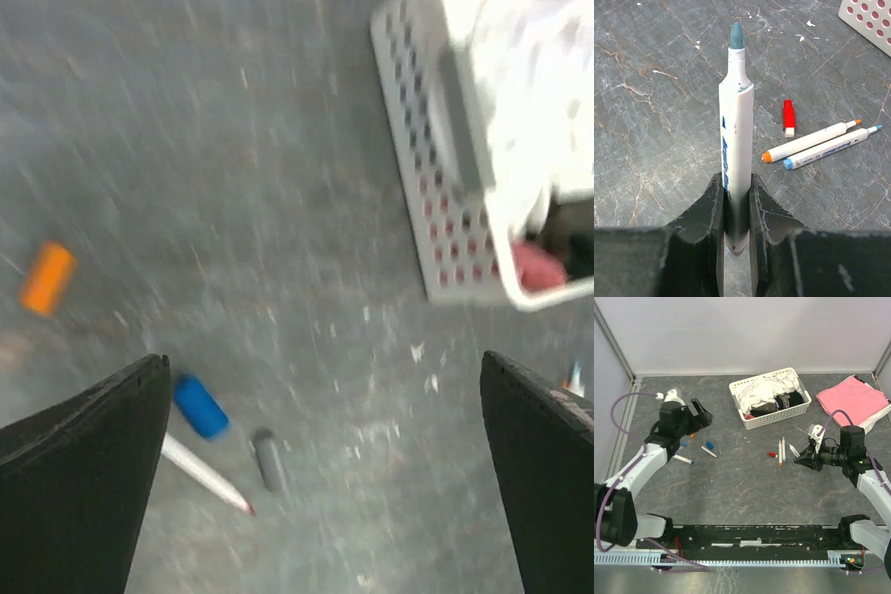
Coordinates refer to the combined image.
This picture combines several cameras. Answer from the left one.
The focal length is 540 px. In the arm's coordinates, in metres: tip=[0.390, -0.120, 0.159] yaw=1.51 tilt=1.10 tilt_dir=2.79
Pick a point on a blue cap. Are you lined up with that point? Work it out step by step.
Blue cap: pixel (199, 407)
Where the gripper would land if lowered vertically: (188, 370)
Gap right in the picture ≈ 0.003 m
Gap up in the picture ≈ -0.018 m
Picture right, in the arm's axes = (cos(yaw), sin(yaw)) = (cos(1.51), sin(1.51)) = (0.061, 0.998)
Picture up, in the arm's axes = (-sin(yaw), cos(yaw)) = (-0.998, 0.061)
Move = gap right × picture right + gap up × picture up = 0.003 × (0.061, 0.998) + (-0.018) × (-0.998, 0.061) = (0.018, 0.002) m
New position = tip + move = (0.390, -0.120) + (0.018, 0.002) = (0.408, -0.118) m
Distance to move = √(0.018² + 0.002²) = 0.018 m
Lined up (within 0.02 m)? 0.018 < 0.02, so yes
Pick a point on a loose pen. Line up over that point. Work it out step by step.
Loose pen: pixel (199, 469)
Where the gripper would land if lowered vertically: (188, 370)
Gap right in the picture ≈ 0.006 m
Gap up in the picture ≈ -0.049 m
Picture right, in the arm's axes = (cos(yaw), sin(yaw)) = (cos(1.51), sin(1.51)) = (0.061, 0.998)
Picture up, in the arm's axes = (-sin(yaw), cos(yaw)) = (-0.998, 0.061)
Move = gap right × picture right + gap up × picture up = 0.006 × (0.061, 0.998) + (-0.049) × (-0.998, 0.061) = (0.049, 0.003) m
New position = tip + move = (0.390, -0.120) + (0.049, 0.003) = (0.439, -0.117) m
Distance to move = √(0.049² + 0.003²) = 0.049 m
Lined up before the move (within 0.02 m)? 0.049 ≥ 0.02, so no
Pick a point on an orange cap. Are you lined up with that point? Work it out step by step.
Orange cap: pixel (47, 277)
Where the gripper would land if lowered vertically: (188, 370)
Gap right in the picture ≈ -0.068 m
Gap up in the picture ≈ 0.043 m
Picture right, in the arm's axes = (cos(yaw), sin(yaw)) = (cos(1.51), sin(1.51)) = (0.061, 0.998)
Picture up, in the arm's axes = (-sin(yaw), cos(yaw)) = (-0.998, 0.061)
Move = gap right × picture right + gap up × picture up = -0.068 × (0.061, 0.998) + 0.043 × (-0.998, 0.061) = (-0.047, -0.065) m
New position = tip + move = (0.390, -0.120) + (-0.047, -0.065) = (0.343, -0.185) m
Distance to move = √((-0.047)² + (-0.065)²) = 0.080 m
Lined up (within 0.02 m)? 0.080 ≥ 0.02, so no
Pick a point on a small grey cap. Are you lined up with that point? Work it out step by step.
Small grey cap: pixel (266, 458)
Where the gripper would land if lowered vertically: (188, 370)
Gap right in the picture ≈ 0.044 m
Gap up in the picture ≈ -0.047 m
Picture right, in the arm's axes = (cos(yaw), sin(yaw)) = (cos(1.51), sin(1.51)) = (0.061, 0.998)
Picture up, in the arm's axes = (-sin(yaw), cos(yaw)) = (-0.998, 0.061)
Move = gap right × picture right + gap up × picture up = 0.044 × (0.061, 0.998) + (-0.047) × (-0.998, 0.061) = (0.050, 0.041) m
New position = tip + move = (0.390, -0.120) + (0.050, 0.041) = (0.440, -0.079) m
Distance to move = √(0.050² + 0.041²) = 0.065 m
Lined up (within 0.02 m)? 0.065 ≥ 0.02, so no
